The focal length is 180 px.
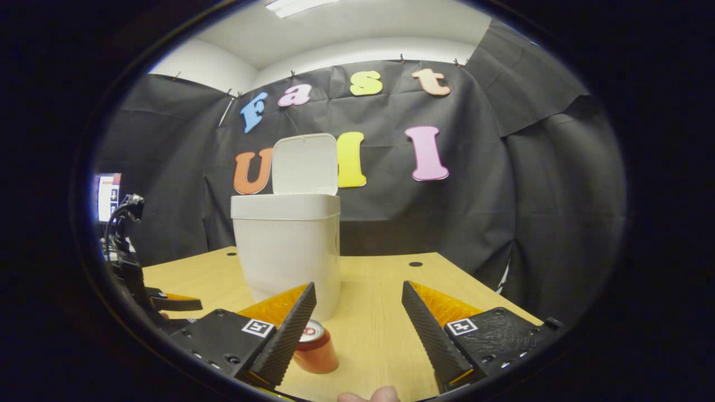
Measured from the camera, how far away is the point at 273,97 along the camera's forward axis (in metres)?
0.92

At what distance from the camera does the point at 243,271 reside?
29.3 cm

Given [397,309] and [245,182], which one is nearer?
[397,309]

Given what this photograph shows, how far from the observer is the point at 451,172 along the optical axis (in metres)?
0.70

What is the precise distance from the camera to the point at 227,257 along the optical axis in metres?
0.66

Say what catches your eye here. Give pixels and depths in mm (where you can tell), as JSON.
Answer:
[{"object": "screen", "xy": [107, 196]}, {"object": "can", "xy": [315, 346]}, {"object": "bin", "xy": [287, 251], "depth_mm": 281}]

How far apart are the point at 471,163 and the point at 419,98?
1.546 feet

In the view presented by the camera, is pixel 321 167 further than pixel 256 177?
No

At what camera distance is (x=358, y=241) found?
0.79 m

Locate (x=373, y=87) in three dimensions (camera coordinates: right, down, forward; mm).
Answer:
(84, -778, 796)

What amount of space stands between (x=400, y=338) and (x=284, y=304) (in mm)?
277

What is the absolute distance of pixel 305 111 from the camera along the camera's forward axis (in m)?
0.87

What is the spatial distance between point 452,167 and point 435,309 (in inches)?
30.12

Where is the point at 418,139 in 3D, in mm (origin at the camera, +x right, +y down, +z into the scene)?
(271, -350, 729)

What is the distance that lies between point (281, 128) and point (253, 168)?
1.046 ft

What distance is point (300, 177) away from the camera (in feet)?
1.54

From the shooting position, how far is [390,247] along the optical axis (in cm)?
77.5

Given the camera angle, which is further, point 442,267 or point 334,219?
point 442,267
